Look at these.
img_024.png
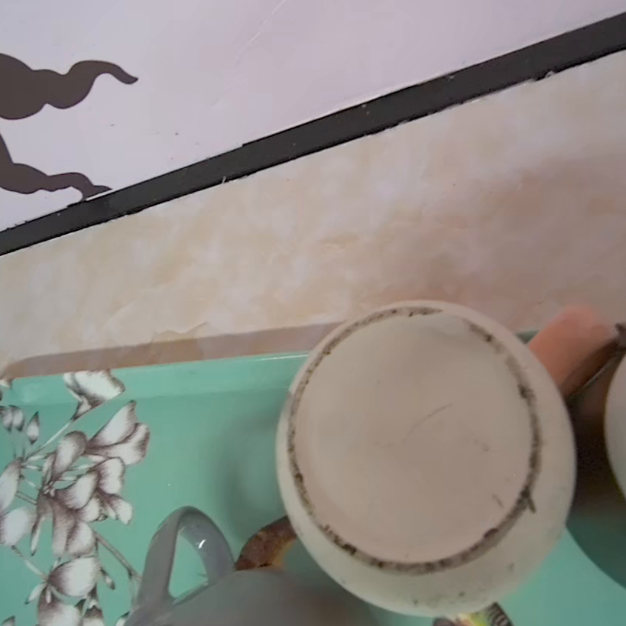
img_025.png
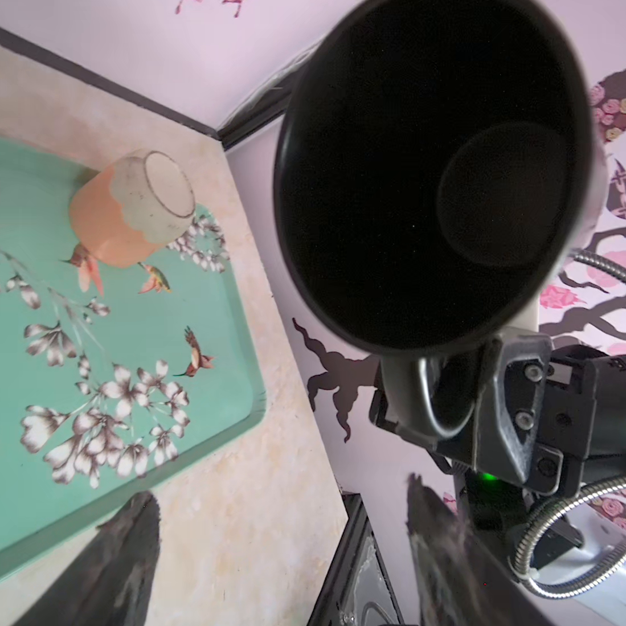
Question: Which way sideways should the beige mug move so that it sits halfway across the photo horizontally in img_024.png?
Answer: left

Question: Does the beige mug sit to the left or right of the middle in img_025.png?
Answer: left

